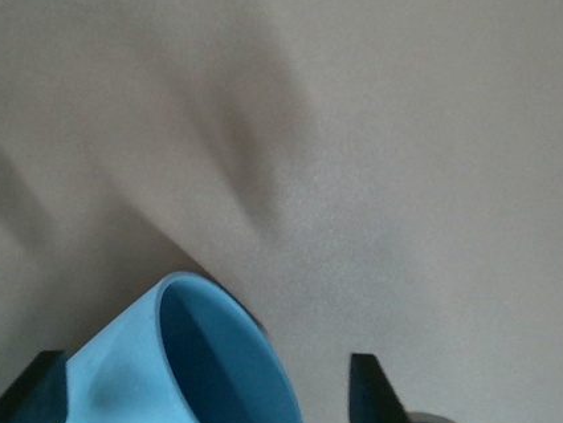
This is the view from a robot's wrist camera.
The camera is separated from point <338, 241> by 21.2 cm.
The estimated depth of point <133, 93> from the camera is 17.2 cm.
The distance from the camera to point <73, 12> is 15.8 cm.
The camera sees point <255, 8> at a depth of 16.8 cm.
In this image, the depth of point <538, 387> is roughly 26.6 cm.
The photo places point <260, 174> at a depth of 19.4 cm.
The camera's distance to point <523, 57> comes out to 19.3 cm.
